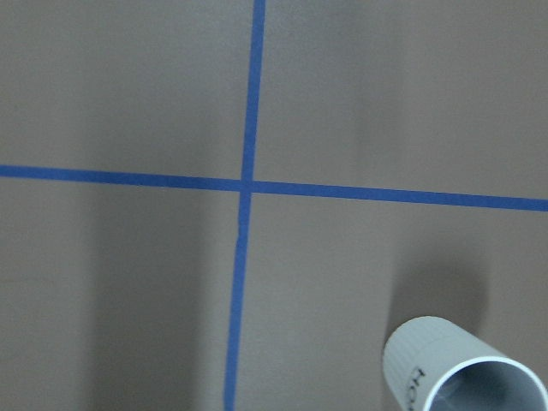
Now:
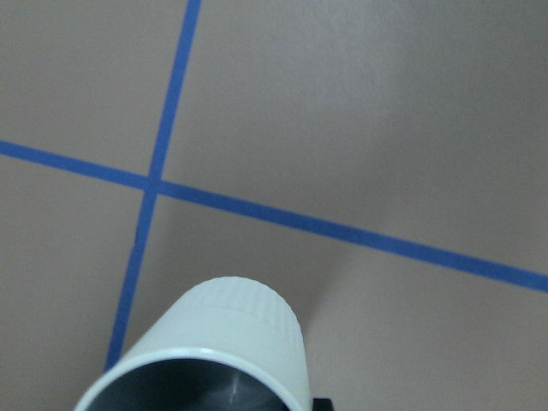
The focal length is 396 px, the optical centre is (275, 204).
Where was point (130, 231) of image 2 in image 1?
[234, 227]
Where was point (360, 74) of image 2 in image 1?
[397, 74]
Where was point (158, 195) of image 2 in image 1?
[252, 193]
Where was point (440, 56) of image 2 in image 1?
[452, 55]
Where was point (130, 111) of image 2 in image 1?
[216, 128]
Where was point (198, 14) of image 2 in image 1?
[260, 41]
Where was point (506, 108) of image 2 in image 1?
[502, 87]
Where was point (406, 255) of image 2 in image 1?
[451, 204]
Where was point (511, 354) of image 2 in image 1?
[532, 259]
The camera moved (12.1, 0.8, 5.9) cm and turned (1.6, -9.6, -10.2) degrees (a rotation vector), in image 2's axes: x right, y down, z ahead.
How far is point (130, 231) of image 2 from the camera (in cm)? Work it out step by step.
Same point in image 1: (234, 227)
Lens distortion: small
Without the rotation = (234, 227) rotated by (-1.6, 9.6, 10.2) degrees = (296, 236)
Disparity in x = 296 - 130 = 166 px
Pixels from centre = 296 - 275 = 21 px
Depth = (focal length × move right - pixels from centre × move ahead) / disparity = (396 × 12.1 - 21 × 5.9) / 166 = (4791.6 - 123.9) / 166 = 4667.7 / 166 = 28.1 cm
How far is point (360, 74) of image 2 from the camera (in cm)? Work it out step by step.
Same point in image 1: (397, 74)
Lens distortion: small
Without the rotation = (397, 74) rotated by (-1.6, 9.6, 10.2) degrees = (495, 108)
Disparity in x = 495 - 360 = 135 px
Pixels from centre = 495 - 275 = 220 px
Depth = (focal length × move right - pixels from centre × move ahead) / disparity = (396 × 12.1 - 220 × 5.9) / 135 = (4791.6 - 1298) / 135 = 3493.6 / 135 = 25.9 cm
